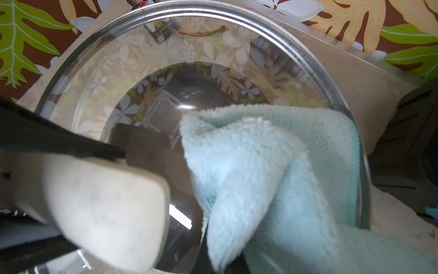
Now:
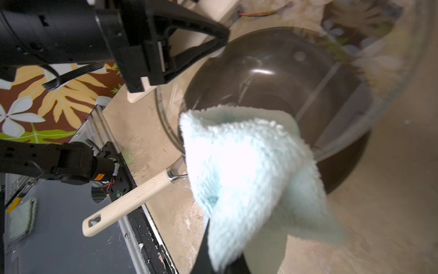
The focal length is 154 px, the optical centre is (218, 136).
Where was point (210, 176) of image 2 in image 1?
moved
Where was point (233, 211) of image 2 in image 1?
moved
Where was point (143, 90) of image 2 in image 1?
moved
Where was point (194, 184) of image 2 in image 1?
moved
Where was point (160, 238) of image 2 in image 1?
out of view
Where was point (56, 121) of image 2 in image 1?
out of view
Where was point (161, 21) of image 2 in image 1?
moved
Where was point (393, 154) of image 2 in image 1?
hidden
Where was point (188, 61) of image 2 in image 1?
moved
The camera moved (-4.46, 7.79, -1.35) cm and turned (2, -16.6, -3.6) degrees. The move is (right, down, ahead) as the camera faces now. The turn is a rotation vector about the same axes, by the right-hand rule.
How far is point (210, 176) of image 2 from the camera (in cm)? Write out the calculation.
Same point in image 1: it moved, so can't triangulate
Depth ~ 6.5 cm
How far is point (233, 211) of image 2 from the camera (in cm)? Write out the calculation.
Same point in image 1: it moved, so can't triangulate
Depth ~ 5.7 cm
